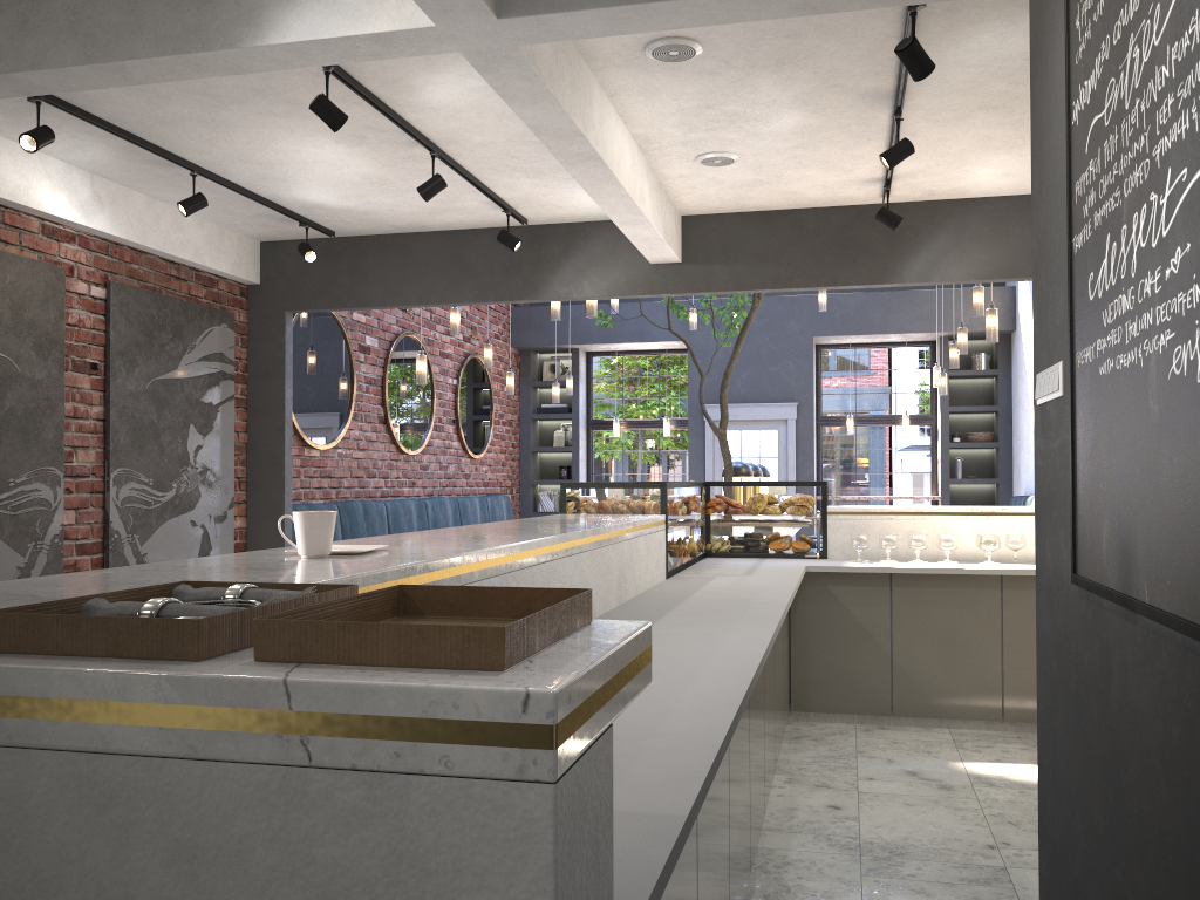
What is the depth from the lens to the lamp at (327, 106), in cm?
416.8
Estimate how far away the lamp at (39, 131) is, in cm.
447.5
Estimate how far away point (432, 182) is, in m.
5.19
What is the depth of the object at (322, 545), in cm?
225.9
